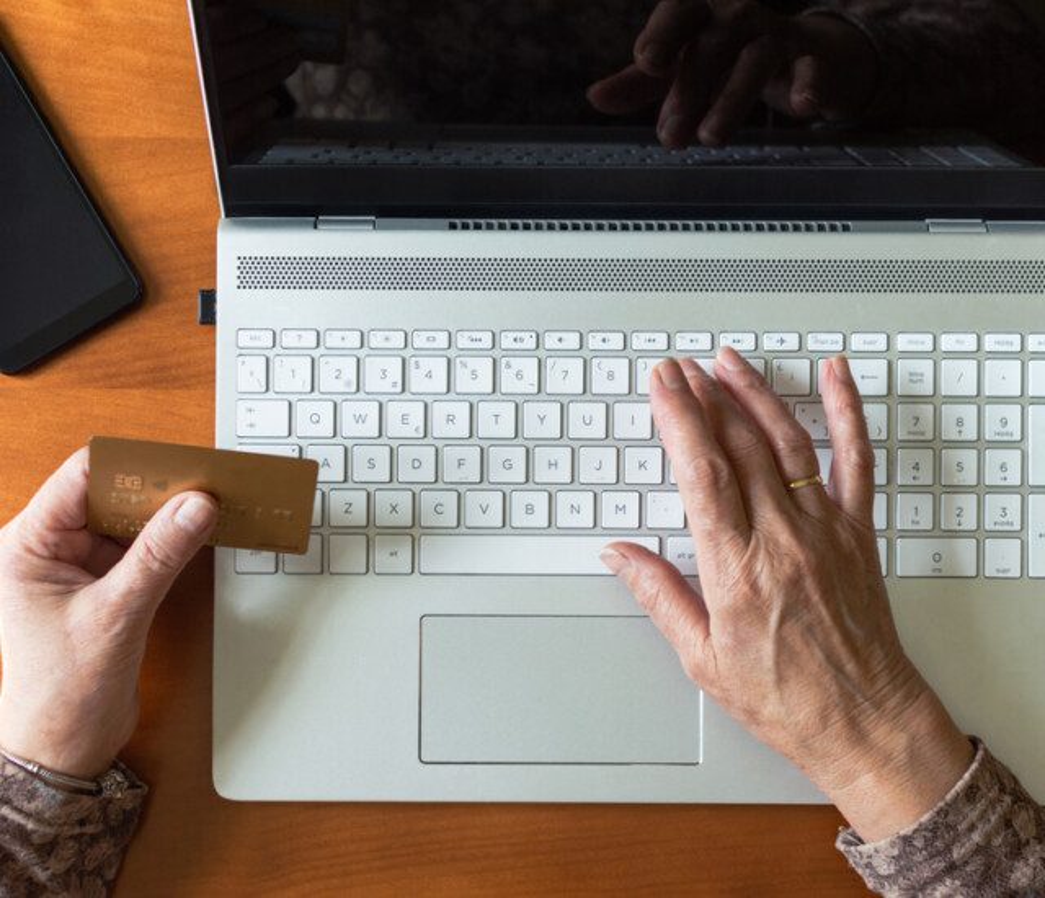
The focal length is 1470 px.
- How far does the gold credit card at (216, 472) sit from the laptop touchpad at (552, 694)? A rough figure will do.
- 16 cm.
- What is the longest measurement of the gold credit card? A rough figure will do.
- 9 cm.
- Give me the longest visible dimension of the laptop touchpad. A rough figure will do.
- 11 cm.
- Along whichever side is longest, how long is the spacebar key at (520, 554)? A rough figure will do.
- 10 cm.
